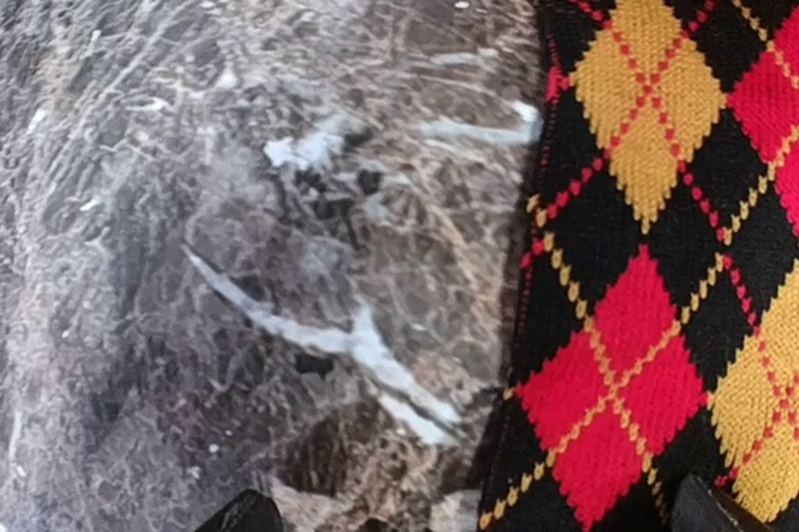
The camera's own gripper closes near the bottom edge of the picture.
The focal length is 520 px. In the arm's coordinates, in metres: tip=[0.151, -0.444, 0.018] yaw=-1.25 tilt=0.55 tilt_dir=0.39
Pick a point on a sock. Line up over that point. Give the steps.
Sock: at (711, 8)
Where the gripper would land: (477, 504)
Gap right in the picture ≈ 0.054 m
Gap up in the picture ≈ 0.102 m
Picture right, in the arm's axes = (cos(yaw), sin(yaw)) = (cos(-1.25), sin(-1.25)) = (0.315, -0.949)
Picture up, in the arm's axes = (-sin(yaw), cos(yaw)) = (0.949, 0.315)
Move = gap right × picture right + gap up × picture up = 0.054 × (0.315, -0.949) + 0.102 × (0.949, 0.315) = (0.114, -0.019) m
New position = tip + move = (0.151, -0.444) + (0.114, -0.019) = (0.265, -0.463) m
Length of the move = √(0.114² + (-0.019)²) = 0.116 m
Lined up before moving (within 0.02 m)? 0.116 ≥ 0.02, so no
